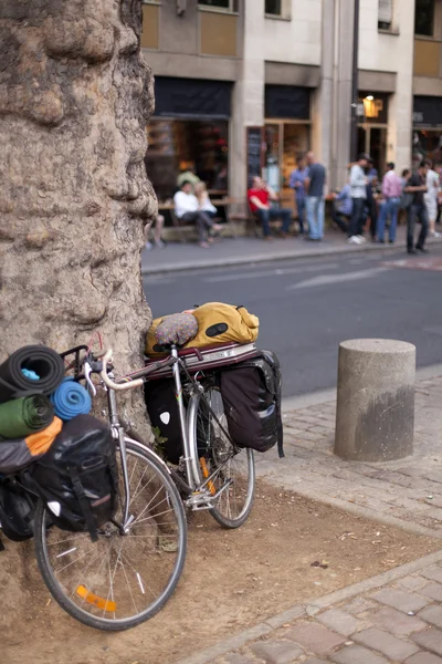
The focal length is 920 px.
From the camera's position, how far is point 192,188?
2173cm

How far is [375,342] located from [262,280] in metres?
9.35

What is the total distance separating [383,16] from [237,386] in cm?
2603

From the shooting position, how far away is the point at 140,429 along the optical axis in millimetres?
4523

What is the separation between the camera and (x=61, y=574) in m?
3.95

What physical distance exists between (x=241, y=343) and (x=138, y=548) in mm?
1072

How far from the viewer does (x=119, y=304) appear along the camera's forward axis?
4.39m

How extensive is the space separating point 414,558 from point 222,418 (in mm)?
1157

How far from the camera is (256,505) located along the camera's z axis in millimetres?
5152

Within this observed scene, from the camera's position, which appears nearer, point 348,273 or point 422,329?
point 422,329

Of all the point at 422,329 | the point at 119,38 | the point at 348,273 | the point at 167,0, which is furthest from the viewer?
the point at 167,0

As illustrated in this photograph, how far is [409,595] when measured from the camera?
3945mm

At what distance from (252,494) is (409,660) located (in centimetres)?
165

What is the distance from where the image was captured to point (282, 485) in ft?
18.1

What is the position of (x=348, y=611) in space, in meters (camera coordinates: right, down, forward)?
(0.53, 1.15, 3.82)

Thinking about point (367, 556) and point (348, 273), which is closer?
point (367, 556)

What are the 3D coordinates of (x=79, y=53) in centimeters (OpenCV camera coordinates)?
(-62, -121, 401)

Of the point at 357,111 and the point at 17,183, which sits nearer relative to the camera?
the point at 17,183

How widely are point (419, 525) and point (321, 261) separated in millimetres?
14367

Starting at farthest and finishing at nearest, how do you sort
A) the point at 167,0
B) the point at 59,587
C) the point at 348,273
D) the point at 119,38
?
the point at 167,0, the point at 348,273, the point at 119,38, the point at 59,587

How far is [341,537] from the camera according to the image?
471 centimetres

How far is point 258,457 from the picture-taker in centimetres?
606

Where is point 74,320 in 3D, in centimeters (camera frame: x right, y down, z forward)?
(-66, -5, 414)
